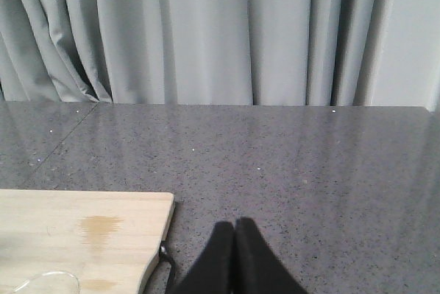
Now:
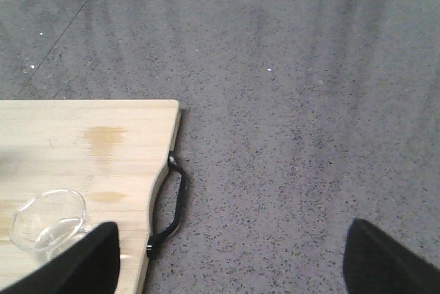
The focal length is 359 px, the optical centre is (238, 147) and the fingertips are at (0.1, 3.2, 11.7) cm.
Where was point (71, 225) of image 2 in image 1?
out of view
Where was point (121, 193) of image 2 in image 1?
[111, 281]
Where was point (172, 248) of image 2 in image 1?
out of view
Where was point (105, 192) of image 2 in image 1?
[96, 280]
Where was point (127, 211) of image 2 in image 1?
out of view
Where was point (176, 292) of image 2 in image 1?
out of view
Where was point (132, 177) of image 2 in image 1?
[123, 266]
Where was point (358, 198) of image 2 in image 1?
[343, 293]
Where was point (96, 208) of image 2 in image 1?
out of view
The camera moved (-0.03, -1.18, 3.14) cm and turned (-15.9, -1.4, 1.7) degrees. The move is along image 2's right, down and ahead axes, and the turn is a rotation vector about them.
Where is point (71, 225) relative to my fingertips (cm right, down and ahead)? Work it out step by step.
In image 1: out of view, so can't triangulate
Depth by eye ≈ 29.4 cm
Right of the camera ≈ -13.5 cm
Down from the camera ≈ 6.3 cm
From the fingertips = (right, down, depth) - fingertips = (-13.5, 6.3, 29.4) - (0.1, 3.2, 11.7) = (-13.6, 3.1, 17.7) cm
Would the fingertips close on that exact spot? no
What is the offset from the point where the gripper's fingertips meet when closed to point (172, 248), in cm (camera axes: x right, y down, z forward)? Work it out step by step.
In image 1: out of view, so can't triangulate
Depth by eye ≈ 30.4 cm
Right of the camera = (x - centre x) * depth / focal length = (172 - 238) * 30.4 / 359 = -5.6 cm
Down from the camera = (y - centre y) * depth / focal length = (248 - 147) * 30.4 / 359 = 8.6 cm
From the fingertips = (right, down, depth) - fingertips = (-5.6, 8.6, 30.4) - (0.1, 3.2, 11.7) = (-5.7, 5.4, 18.7) cm
Would the fingertips close on that exact spot? no
